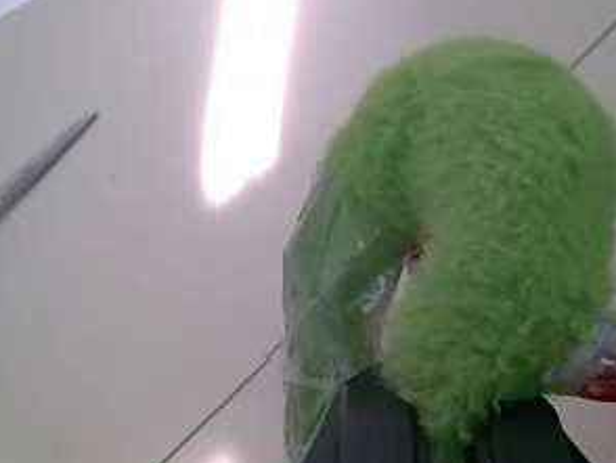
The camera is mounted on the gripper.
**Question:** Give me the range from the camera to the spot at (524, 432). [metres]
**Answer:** 0.073 meters

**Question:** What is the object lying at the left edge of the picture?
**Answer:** A thin, grey, pen-like object

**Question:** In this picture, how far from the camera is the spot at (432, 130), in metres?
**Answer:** 0.092 meters

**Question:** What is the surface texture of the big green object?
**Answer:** Fuzzy, like soft fur

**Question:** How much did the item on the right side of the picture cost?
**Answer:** Can't tell from the photo

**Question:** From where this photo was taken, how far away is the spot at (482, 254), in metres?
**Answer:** 0.080 meters

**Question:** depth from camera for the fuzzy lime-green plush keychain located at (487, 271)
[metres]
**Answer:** 0.079 meters

